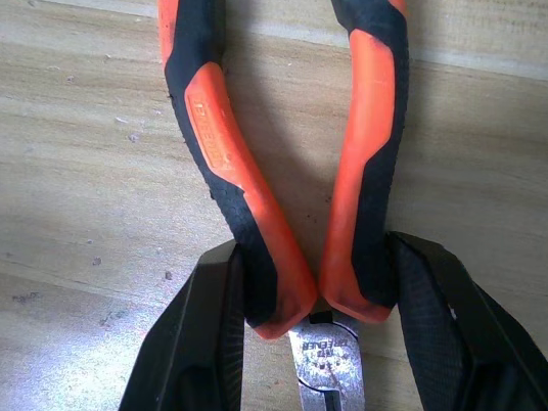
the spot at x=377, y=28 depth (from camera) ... 88 mm
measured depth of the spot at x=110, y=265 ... 111 mm
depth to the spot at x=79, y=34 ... 111 mm
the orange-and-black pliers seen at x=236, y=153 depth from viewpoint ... 90 mm
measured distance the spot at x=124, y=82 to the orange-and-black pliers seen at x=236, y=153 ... 44 mm
